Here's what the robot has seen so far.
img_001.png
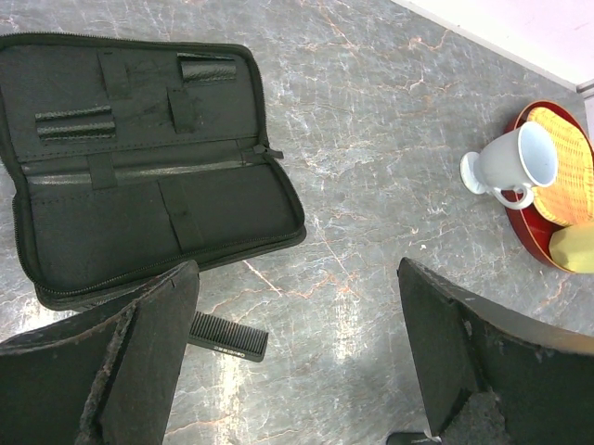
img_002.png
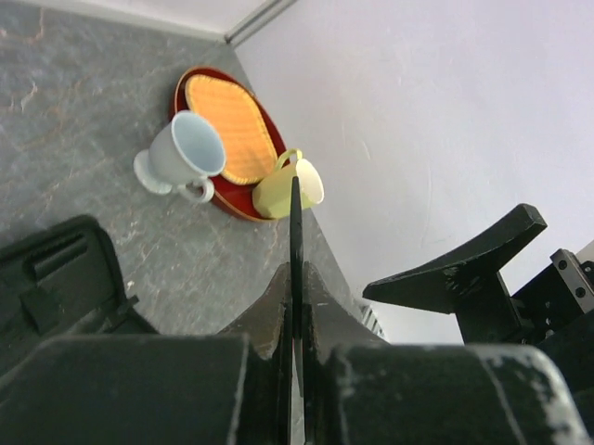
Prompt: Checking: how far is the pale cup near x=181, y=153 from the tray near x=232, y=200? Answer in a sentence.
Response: Going straight from the pale cup near x=181, y=153 to the tray near x=232, y=200 covers 19.8 centimeters.

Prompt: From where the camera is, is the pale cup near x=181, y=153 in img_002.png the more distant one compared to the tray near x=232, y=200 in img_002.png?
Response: no

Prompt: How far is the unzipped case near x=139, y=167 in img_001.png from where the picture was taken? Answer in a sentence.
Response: The z-distance from the camera to the unzipped case near x=139, y=167 in img_001.png is 31.2 centimeters.

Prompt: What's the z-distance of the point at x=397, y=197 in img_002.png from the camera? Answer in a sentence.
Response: The range from the camera to the point at x=397, y=197 in img_002.png is 81.0 centimeters.

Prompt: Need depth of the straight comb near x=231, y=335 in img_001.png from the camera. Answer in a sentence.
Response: The straight comb near x=231, y=335 in img_001.png is at a depth of 33.6 centimeters.

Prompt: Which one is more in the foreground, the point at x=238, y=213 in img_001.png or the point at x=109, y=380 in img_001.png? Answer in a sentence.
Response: Of the point at x=238, y=213 in img_001.png and the point at x=109, y=380 in img_001.png, the camera is closer to the point at x=109, y=380 in img_001.png.

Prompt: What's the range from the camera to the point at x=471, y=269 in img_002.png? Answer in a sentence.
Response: Seen from the camera, the point at x=471, y=269 in img_002.png lies at a depth of 24.5 centimeters.

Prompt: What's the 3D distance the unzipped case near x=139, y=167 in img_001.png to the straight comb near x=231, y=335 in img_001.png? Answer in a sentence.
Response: The vector from the unzipped case near x=139, y=167 in img_001.png to the straight comb near x=231, y=335 in img_001.png has a length of 17.1 centimeters.

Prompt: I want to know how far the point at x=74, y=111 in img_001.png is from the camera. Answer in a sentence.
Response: The point at x=74, y=111 in img_001.png sits 28.9 centimeters from the camera.

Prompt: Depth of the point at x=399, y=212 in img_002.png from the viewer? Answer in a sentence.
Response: From where the picture was taken, the point at x=399, y=212 in img_002.png is about 81.9 centimeters away.

